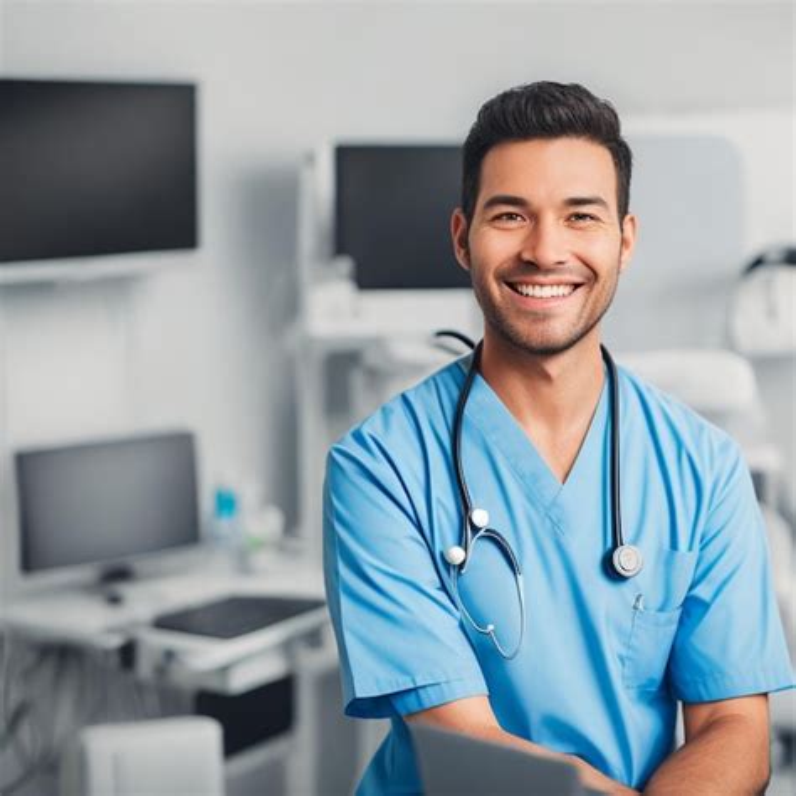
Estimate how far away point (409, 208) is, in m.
3.24
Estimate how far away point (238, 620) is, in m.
2.86
